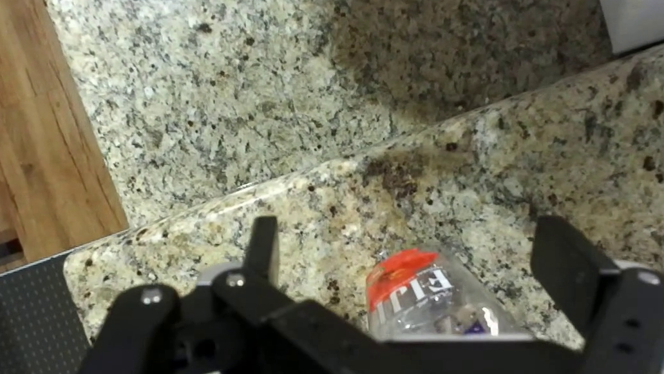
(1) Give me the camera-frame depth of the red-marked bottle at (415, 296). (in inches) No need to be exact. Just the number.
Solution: 8
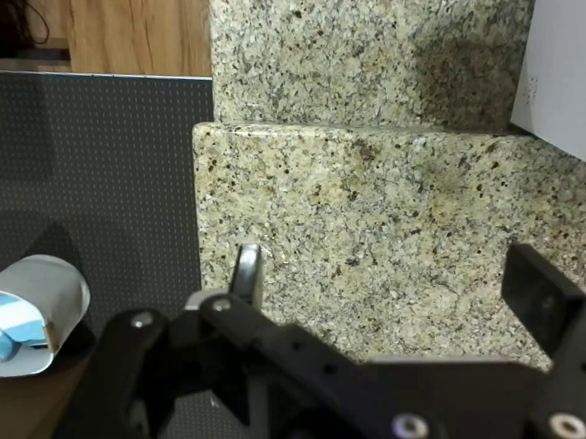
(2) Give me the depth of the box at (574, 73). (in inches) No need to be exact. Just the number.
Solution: 19
